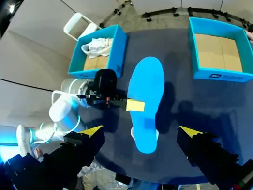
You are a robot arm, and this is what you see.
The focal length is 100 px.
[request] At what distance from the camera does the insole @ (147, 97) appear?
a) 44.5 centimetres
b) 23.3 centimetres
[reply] b) 23.3 centimetres
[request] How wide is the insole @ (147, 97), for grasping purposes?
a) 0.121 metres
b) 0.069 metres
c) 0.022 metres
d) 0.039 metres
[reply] b) 0.069 metres
